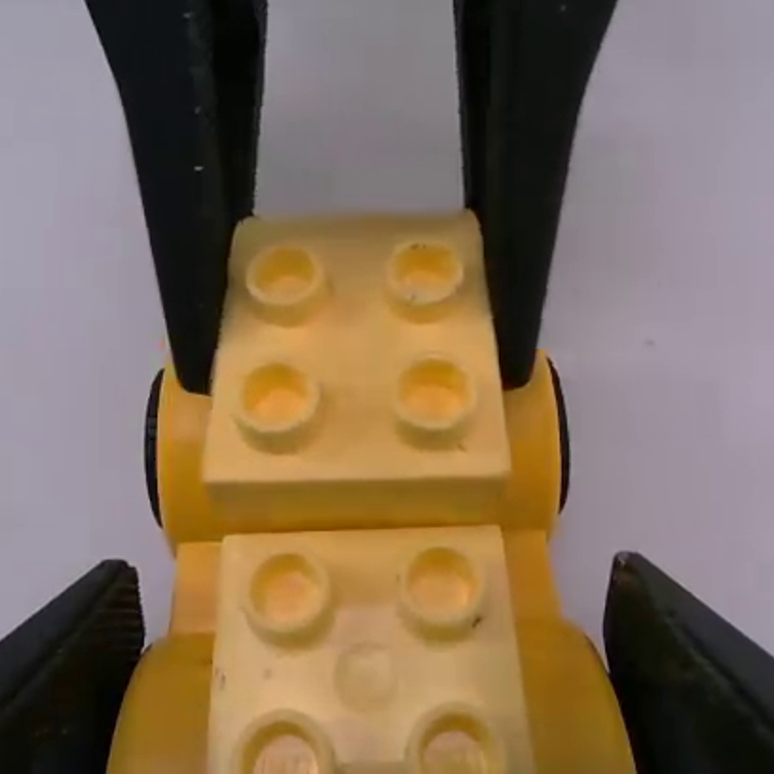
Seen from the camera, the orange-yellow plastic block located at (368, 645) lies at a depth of three inches.
